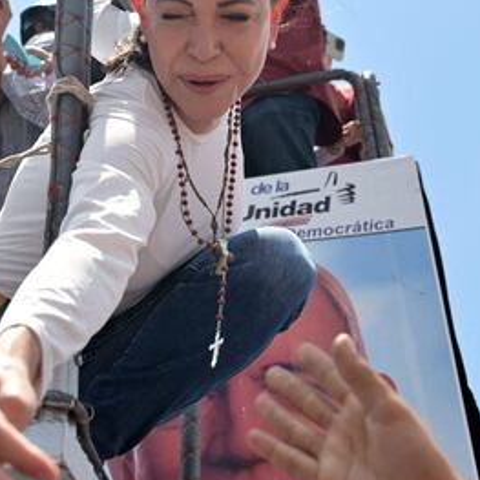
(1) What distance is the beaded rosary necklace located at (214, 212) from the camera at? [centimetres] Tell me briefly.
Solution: The camera is separated from the beaded rosary necklace located at (214, 212) by 217 centimeters.
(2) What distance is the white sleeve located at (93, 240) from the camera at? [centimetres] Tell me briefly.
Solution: The camera is separated from the white sleeve located at (93, 240) by 182 centimeters.
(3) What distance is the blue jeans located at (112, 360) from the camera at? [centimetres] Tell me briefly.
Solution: The camera is separated from the blue jeans located at (112, 360) by 215 centimeters.
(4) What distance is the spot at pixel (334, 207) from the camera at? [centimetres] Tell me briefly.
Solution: The camera is separated from the spot at pixel (334, 207) by 339 centimeters.
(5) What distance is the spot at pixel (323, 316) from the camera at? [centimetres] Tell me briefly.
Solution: The camera is separated from the spot at pixel (323, 316) by 322 centimeters.
